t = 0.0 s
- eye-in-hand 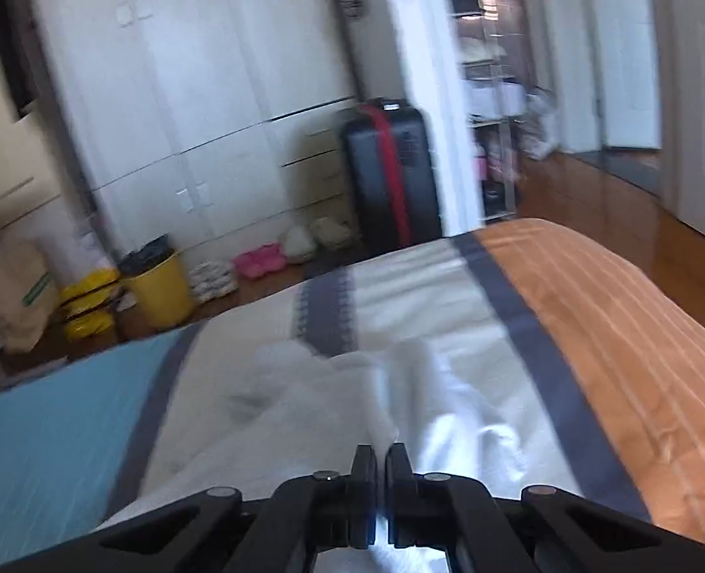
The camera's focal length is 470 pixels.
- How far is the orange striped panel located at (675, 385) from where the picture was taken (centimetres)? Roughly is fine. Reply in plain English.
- Judging by eye, the orange striped panel located at (675, 385) is 29 centimetres from the camera.
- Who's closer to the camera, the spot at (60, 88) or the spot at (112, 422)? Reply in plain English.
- The nearer to the camera, of the spot at (60, 88) and the spot at (112, 422), is the spot at (112, 422).
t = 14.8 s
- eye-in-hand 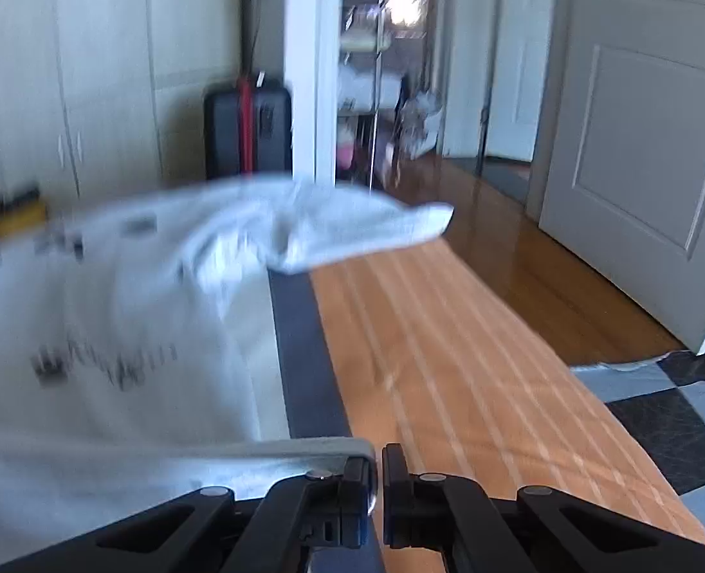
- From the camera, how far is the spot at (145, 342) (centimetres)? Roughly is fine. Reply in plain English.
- From where the picture was taken, the spot at (145, 342) is about 30 centimetres away.
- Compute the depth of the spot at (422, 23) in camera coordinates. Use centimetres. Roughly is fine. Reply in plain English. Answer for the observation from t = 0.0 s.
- In camera coordinates, the spot at (422, 23) has a depth of 113 centimetres.
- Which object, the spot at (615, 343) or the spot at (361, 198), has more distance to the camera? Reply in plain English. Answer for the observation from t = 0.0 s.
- Ranking the spot at (615, 343) and the spot at (361, 198) by depth, the farther comes out as the spot at (361, 198).
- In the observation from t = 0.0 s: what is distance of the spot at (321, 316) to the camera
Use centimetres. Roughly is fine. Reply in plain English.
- Looking through the camera, the spot at (321, 316) is about 47 centimetres away.
